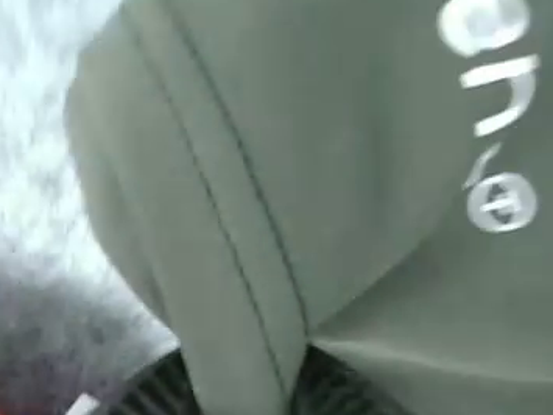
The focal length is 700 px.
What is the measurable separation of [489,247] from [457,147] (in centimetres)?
2.3

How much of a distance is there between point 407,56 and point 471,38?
13 millimetres

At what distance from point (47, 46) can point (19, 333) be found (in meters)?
0.071

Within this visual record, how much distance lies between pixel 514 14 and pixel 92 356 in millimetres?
125

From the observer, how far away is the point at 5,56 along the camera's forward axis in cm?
15.0

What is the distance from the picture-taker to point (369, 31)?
0.135 m

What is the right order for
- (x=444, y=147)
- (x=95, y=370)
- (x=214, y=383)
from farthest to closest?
1. (x=95, y=370)
2. (x=444, y=147)
3. (x=214, y=383)

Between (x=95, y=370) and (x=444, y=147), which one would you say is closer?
(x=444, y=147)

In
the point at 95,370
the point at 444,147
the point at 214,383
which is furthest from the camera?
the point at 95,370

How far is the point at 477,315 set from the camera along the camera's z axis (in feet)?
0.493

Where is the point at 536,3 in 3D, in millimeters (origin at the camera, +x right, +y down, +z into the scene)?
(49, -38, 134)

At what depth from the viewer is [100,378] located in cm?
17.9

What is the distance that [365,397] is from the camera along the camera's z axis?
0.111m

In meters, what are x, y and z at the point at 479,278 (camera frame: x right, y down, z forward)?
(0.043, 0.015, 0.149)

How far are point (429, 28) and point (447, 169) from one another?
28mm

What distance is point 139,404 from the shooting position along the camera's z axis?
107mm

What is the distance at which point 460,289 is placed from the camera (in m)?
0.150

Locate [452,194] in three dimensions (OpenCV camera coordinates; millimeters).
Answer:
(37, -3, 146)

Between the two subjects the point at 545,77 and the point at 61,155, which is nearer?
the point at 545,77

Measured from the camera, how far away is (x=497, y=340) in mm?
151

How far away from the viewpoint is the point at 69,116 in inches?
6.07
